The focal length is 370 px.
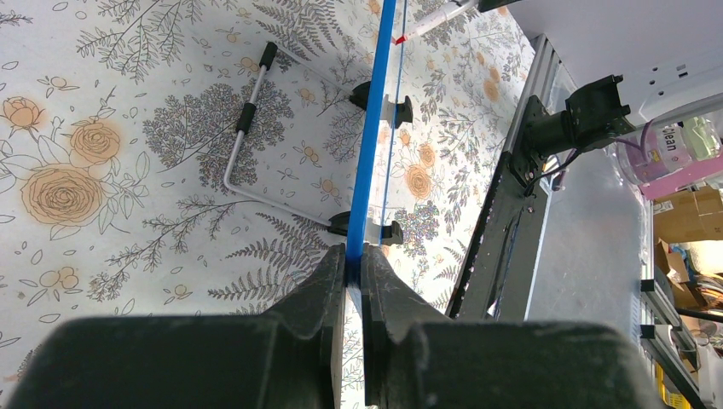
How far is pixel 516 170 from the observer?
56.1 centimetres

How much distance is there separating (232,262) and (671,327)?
977 millimetres

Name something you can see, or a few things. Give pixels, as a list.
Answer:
- wire stand (243,128)

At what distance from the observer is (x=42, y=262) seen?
0.703ft

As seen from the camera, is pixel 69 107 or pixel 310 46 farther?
pixel 310 46

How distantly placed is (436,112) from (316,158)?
210 millimetres

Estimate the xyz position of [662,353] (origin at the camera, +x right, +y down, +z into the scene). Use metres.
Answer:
(0.613, 0.296, 0.742)

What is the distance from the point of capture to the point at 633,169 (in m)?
0.889

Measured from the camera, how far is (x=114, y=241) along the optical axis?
238 mm

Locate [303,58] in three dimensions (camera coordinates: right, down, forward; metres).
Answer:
(-0.060, -0.152, 0.368)

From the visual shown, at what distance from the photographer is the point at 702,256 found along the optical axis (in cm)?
301.0

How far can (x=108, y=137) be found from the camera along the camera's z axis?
249 mm

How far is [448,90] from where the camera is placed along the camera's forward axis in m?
0.514

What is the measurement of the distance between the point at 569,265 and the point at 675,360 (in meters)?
0.404

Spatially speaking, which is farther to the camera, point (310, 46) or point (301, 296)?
point (310, 46)

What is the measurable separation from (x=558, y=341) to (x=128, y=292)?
0.270 meters

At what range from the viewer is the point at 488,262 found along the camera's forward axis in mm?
480

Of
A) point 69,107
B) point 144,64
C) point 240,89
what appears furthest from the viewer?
point 240,89
